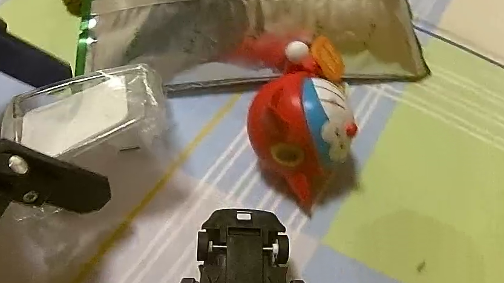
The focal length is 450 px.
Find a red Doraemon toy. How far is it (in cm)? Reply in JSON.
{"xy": [302, 129], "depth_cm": 17.1}
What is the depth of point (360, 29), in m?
0.23
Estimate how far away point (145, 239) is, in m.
0.19
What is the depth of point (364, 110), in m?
0.23
